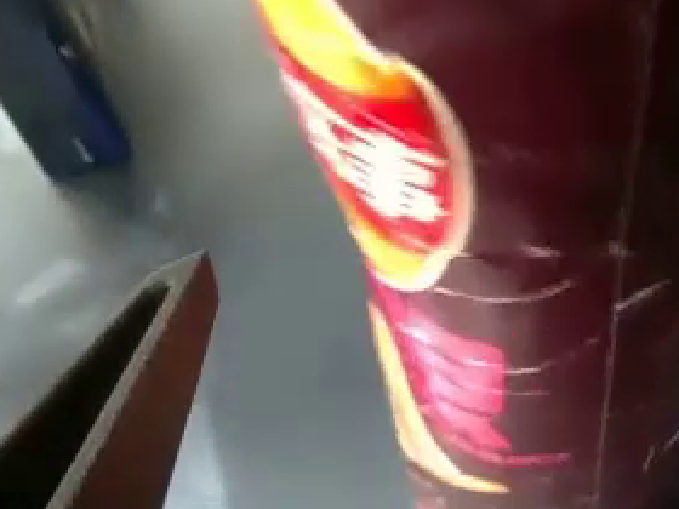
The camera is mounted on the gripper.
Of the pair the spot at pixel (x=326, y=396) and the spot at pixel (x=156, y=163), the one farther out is the spot at pixel (x=156, y=163).
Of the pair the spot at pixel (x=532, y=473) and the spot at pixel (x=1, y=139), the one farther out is the spot at pixel (x=1, y=139).
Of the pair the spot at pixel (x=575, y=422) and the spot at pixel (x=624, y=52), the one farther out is the spot at pixel (x=575, y=422).
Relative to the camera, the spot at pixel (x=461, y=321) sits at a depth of 9 centimeters.
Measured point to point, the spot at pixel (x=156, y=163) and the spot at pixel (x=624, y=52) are 31 centimeters apart.
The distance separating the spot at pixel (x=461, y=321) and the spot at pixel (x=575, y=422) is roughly 3 centimeters.
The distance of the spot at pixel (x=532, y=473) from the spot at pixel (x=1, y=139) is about 33 centimeters.
